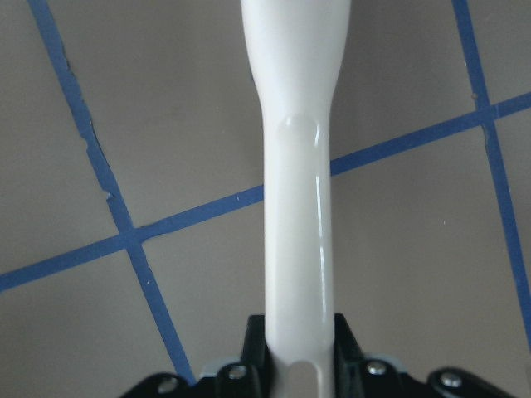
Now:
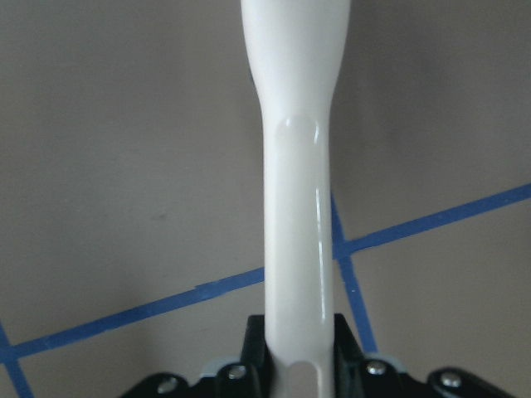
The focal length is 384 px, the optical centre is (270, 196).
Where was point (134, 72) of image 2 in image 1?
out of view
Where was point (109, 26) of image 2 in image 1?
out of view
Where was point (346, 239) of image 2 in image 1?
[136, 226]
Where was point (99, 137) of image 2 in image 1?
out of view
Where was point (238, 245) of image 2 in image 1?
[14, 238]
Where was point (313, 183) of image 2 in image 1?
moved
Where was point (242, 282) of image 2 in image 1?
[23, 278]
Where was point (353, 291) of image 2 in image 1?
[149, 283]
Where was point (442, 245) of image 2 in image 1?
[245, 229]
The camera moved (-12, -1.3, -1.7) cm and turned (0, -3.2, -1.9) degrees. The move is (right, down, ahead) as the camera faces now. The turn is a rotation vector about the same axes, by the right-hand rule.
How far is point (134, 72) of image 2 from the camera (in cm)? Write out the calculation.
In image 1: out of view, so can't triangulate
Estimated depth ≈ 23.6 cm
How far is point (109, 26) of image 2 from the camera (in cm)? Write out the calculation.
In image 1: out of view, so can't triangulate
Estimated depth ≈ 23.1 cm
